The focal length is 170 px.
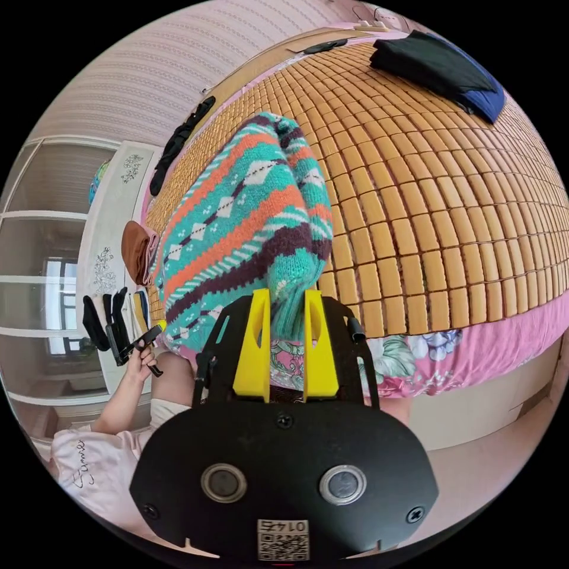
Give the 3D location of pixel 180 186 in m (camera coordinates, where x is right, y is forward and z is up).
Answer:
(-0.399, 0.503, 0.404)

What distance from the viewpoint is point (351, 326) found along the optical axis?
0.273 feet

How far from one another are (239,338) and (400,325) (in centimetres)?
15.0

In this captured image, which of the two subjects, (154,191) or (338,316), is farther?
(154,191)

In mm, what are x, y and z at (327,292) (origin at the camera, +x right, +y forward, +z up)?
(50, 183, -3)

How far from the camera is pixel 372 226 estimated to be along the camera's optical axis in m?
0.152

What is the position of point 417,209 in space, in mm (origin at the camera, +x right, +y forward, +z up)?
(136, 123, 81)

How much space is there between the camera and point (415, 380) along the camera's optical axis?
130 mm

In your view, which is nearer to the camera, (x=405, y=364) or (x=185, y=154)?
(x=405, y=364)

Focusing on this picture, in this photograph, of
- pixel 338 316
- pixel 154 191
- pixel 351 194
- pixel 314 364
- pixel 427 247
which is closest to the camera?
pixel 314 364

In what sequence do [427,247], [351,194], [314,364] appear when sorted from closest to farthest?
[314,364]
[427,247]
[351,194]

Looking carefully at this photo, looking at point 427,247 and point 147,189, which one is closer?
point 427,247

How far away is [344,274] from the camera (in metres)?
0.172

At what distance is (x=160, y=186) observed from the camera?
75.7 cm

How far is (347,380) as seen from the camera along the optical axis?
61 millimetres

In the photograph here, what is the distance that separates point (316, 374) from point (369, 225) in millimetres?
158

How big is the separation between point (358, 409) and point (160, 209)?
0.975m

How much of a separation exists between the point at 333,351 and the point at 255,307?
0.051 meters

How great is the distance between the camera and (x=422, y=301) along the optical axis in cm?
12.6

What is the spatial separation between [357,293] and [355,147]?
0.611 feet

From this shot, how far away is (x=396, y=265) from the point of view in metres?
0.140

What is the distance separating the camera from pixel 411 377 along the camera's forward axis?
0.433ft

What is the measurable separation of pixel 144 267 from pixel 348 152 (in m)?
0.831
